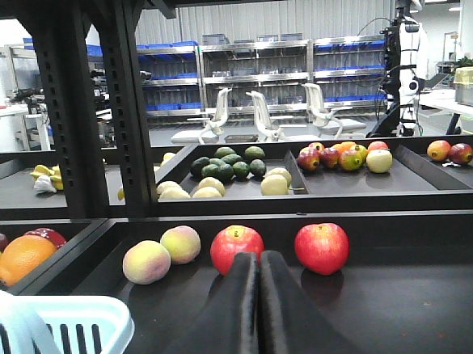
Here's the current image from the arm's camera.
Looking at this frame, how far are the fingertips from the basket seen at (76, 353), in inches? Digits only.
14.6
